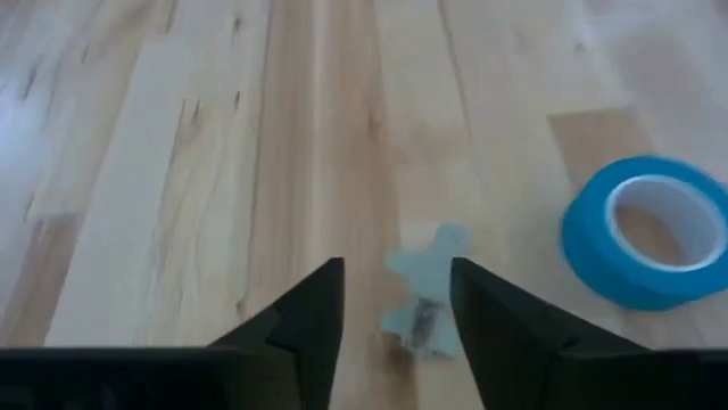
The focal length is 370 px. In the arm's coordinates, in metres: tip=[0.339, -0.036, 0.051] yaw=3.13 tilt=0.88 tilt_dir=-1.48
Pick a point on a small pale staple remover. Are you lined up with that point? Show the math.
Small pale staple remover: at (421, 289)
Spot straight below the gripper: (407, 322)
Error right in the picture ~ 0.007 m
Error up in the picture ~ 0.011 m
Picture right, in the arm's axes = (cos(yaw), sin(yaw)) = (cos(3.13), sin(3.13)) = (-1.000, 0.012)
Picture up, in the arm's axes = (-sin(yaw), cos(yaw)) = (-0.012, -1.000)
Move = error right * picture right + error up * picture up = 0.007 * (-1.000, 0.012) + 0.011 * (-0.012, -1.000) = (-0.007, -0.011) m
Goal = tip + move = (0.339, -0.036) + (-0.007, -0.011) = (0.332, -0.047) m
Length of the move = sqrt((-0.007)**2 + (-0.011)**2) = 0.013 m
Lined up (within 0.02 m)? 0.013 < 0.02, so yes
